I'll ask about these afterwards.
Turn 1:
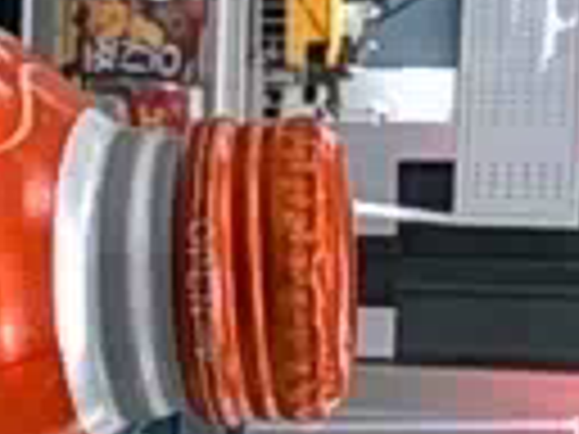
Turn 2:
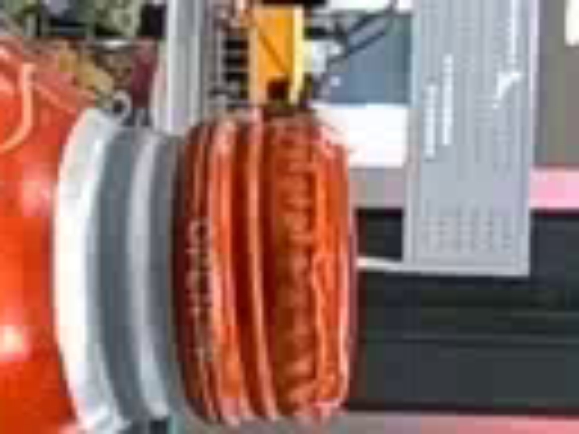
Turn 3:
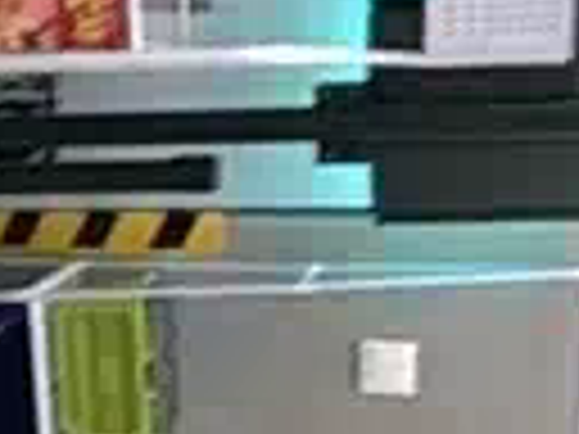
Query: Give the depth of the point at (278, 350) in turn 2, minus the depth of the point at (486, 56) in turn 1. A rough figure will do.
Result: -1.4 meters
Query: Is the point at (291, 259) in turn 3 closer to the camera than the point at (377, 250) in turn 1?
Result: no
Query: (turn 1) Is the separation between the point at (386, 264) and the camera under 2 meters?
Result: yes
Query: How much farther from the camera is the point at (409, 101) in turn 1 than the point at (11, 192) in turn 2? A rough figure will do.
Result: 8.5 meters
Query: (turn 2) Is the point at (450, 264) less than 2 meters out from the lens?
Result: yes
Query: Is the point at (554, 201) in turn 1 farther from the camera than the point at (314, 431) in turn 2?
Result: no
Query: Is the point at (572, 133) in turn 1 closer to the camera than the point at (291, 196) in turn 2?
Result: no
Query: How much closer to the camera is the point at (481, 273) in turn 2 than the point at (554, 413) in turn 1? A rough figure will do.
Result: 0.7 meters
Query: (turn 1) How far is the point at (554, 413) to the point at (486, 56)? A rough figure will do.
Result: approximately 1.1 meters
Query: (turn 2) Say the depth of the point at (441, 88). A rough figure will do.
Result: approximately 1.6 meters
